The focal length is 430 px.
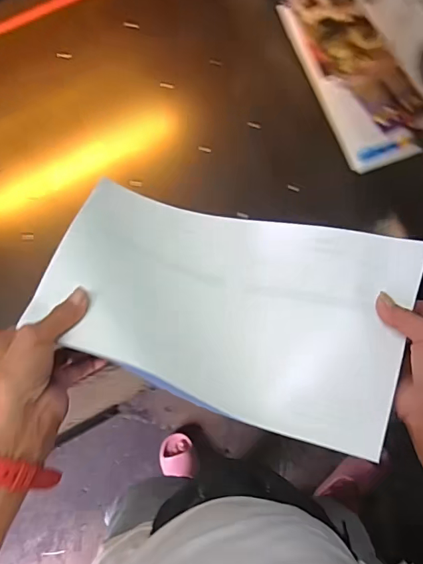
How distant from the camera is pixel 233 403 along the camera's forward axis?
40.8 centimetres

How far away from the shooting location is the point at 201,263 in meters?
0.446

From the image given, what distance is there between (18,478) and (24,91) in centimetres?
62.9

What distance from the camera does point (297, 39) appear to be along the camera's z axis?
72.4cm

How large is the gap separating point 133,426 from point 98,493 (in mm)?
253

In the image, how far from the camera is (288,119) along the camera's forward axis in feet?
2.244

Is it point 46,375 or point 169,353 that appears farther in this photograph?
point 169,353

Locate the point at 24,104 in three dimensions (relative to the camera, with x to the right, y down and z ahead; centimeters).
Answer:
(-29.3, -27.2, 74.2)

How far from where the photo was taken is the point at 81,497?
1.348 metres

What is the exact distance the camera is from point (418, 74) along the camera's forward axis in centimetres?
57.2

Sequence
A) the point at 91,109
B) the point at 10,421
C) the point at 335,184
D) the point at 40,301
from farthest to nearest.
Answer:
the point at 91,109 → the point at 335,184 → the point at 40,301 → the point at 10,421

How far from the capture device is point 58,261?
1.354 feet

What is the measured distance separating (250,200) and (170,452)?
982mm

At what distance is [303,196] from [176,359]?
368 millimetres

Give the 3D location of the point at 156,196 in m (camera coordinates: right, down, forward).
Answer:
(-0.082, -0.124, 0.680)

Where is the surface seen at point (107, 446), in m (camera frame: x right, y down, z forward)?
(-0.350, 0.553, 1.383)

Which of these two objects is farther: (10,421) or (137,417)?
(137,417)

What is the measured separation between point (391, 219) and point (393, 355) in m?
0.334

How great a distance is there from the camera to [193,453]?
135.4cm

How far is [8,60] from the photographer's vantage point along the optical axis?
72.7 centimetres

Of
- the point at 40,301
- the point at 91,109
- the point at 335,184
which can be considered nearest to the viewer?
the point at 40,301

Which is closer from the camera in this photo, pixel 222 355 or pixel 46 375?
pixel 46 375

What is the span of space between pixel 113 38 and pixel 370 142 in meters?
0.437
